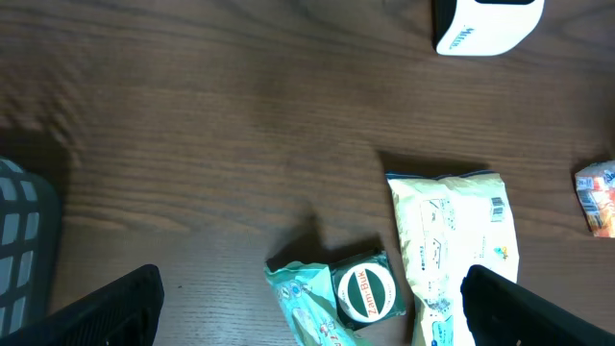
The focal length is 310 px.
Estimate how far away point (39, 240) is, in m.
0.259
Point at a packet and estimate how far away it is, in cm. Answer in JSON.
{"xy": [454, 214], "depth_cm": 27.5}
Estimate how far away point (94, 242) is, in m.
0.296
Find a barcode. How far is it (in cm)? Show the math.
Location: (590, 208)
Edge pixels: (581, 190), (593, 214)
Apparent span = sqrt((593 - 581)^2 + (214 - 190)^2) = 27 px
Real span ≈ 2.8 cm
Distance = focal length * real span / apparent span = 310 * 2.8 / 27 = 32.1 cm
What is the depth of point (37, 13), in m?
0.308
